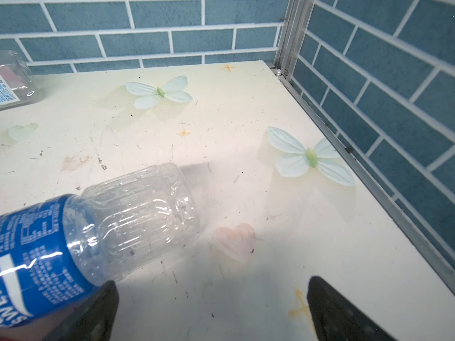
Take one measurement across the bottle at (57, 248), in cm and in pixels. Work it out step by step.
Physical size ≈ 5.8 cm
Edges: (37, 204), (80, 297)
Size in pixels = √((80 - 37)² + (297 - 204)²) = 102 px
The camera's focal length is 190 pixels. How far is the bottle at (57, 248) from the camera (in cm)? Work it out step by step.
Depth = focal length · physical size / size in pixels = 190 · 5.8 / 102 = 10.8 cm
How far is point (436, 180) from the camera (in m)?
0.207
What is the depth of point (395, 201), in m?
0.253
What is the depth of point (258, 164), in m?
0.225
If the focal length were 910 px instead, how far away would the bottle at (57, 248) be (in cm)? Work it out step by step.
Depth = focal length · physical size / size in pixels = 910 · 5.8 / 102 = 51.7 cm
